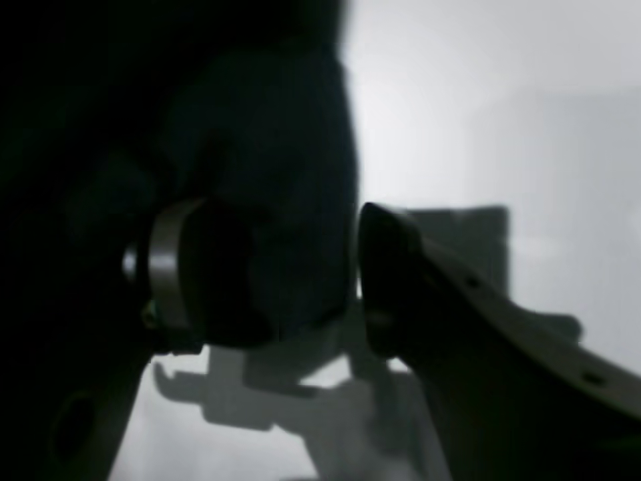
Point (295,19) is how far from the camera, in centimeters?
In this image, the depth of point (295,19) is roughly 13 cm.
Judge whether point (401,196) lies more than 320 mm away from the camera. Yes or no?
No.
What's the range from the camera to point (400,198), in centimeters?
From the lens, point (400,198) is about 13 cm away.
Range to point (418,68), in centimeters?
Point (418,68) lies at roughly 13 cm from the camera.
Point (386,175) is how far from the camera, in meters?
From the viewpoint of this photo, point (386,175) is 0.13 m away.
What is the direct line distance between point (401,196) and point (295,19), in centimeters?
Measured point to point, point (401,196) and point (295,19) are 7 cm apart.
